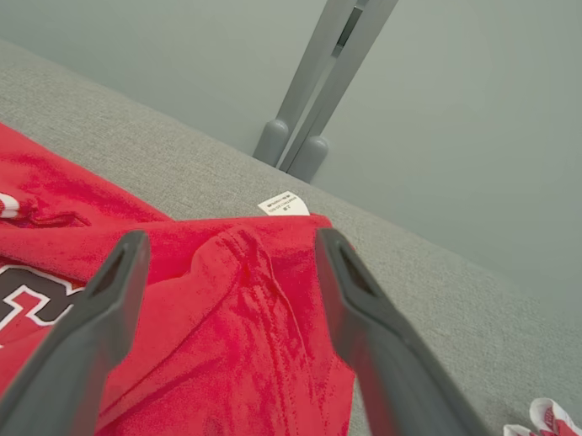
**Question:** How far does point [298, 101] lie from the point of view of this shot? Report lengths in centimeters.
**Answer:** 64.6 centimeters

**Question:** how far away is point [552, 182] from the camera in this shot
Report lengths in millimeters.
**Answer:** 642 millimeters

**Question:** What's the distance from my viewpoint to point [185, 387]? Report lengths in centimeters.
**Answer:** 19.3 centimeters

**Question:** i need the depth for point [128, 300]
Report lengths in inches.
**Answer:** 3.3 inches

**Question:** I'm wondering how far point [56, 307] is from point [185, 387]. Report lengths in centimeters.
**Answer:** 7.8 centimeters

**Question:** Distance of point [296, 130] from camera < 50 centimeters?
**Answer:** no

